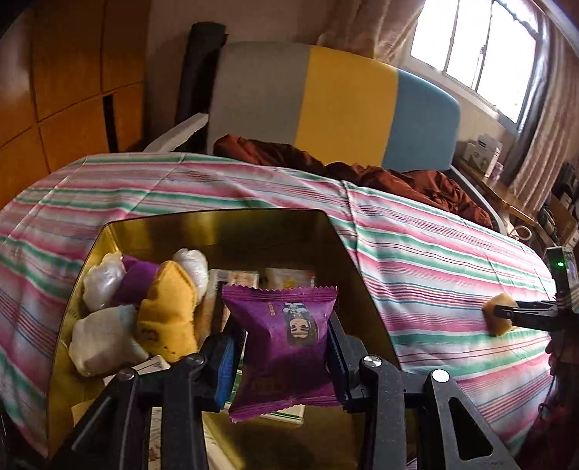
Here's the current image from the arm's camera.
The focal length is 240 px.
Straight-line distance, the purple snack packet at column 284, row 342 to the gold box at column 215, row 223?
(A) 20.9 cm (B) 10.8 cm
A
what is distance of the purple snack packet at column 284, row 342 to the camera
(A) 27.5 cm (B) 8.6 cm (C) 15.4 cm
B
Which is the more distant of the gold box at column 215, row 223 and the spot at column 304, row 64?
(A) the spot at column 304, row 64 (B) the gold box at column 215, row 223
A
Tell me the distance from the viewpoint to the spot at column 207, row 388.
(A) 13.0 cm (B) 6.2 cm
B
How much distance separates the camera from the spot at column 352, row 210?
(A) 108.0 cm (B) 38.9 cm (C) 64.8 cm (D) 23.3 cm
B
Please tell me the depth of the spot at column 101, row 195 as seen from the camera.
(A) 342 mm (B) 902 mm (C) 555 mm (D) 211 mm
A
